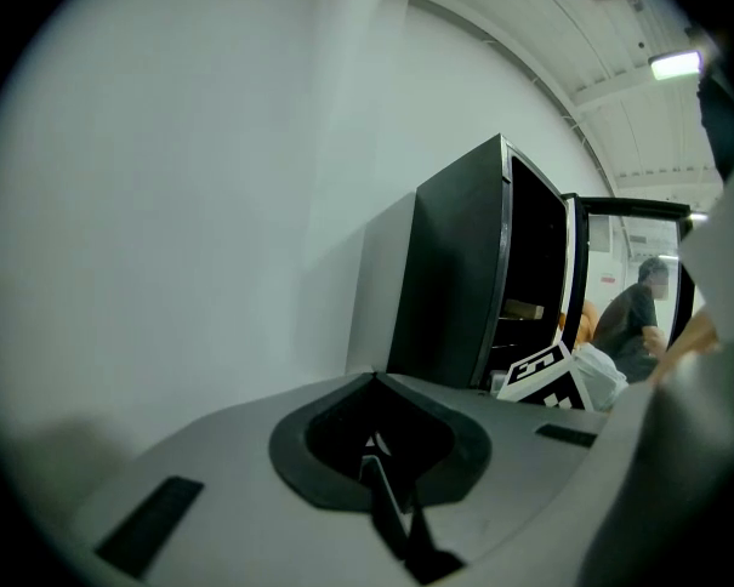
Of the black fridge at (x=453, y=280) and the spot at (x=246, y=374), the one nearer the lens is the black fridge at (x=453, y=280).
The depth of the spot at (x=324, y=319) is 50.2 cm.
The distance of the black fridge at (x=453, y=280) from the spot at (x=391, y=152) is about 49.9 cm.
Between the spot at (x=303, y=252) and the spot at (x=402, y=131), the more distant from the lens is the spot at (x=402, y=131).
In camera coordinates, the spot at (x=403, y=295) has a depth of 60.8 cm.
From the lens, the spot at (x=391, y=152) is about 53.6 cm away.
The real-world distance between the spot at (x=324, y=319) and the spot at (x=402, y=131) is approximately 71.3 cm.
